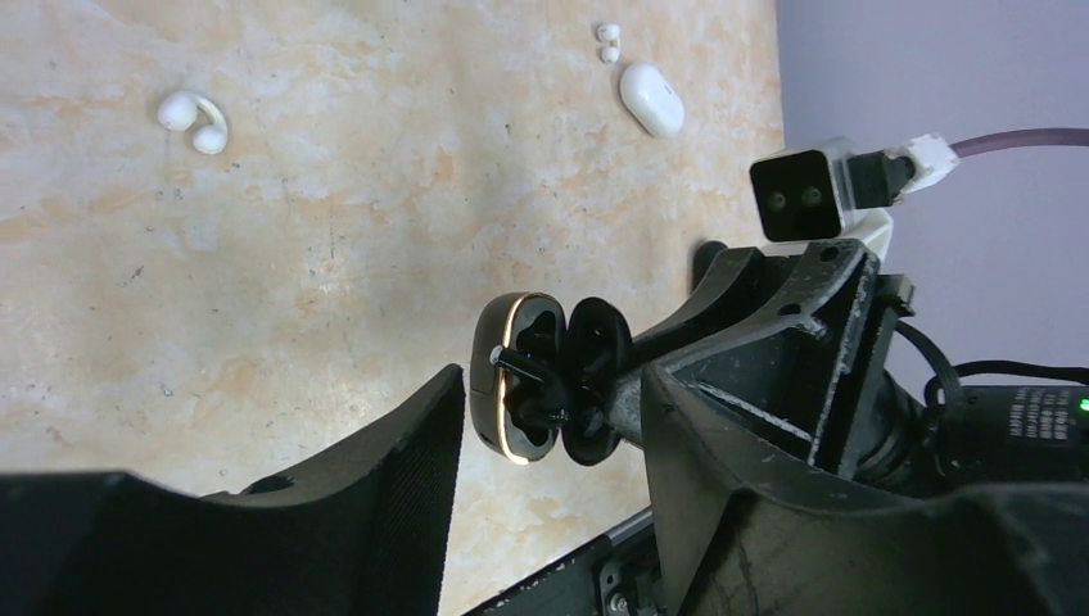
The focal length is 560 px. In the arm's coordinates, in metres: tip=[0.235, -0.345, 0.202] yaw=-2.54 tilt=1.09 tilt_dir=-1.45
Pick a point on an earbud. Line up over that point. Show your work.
Earbud: pixel (179, 105)
Spot straight below the gripper: (498, 374)
Offset right in the picture ≈ -0.065 m
Offset up in the picture ≈ 0.109 m
Picture right, in the arm's axes = (cos(yaw), sin(yaw)) = (cos(-2.54), sin(-2.54)) = (-0.824, -0.566)
Picture up, in the arm's axes = (-sin(yaw), cos(yaw)) = (0.566, -0.824)
Move = offset right × picture right + offset up × picture up = -0.065 × (-0.824, -0.566) + 0.109 × (0.566, -0.824) = (0.115, -0.053) m
Target = tip + move = (0.235, -0.345) + (0.115, -0.053) = (0.350, -0.398) m
Length of the move = √(0.115² + (-0.053)²) = 0.127 m
Lined up already (within 0.02 m)? 0.127 ≥ 0.02, so no
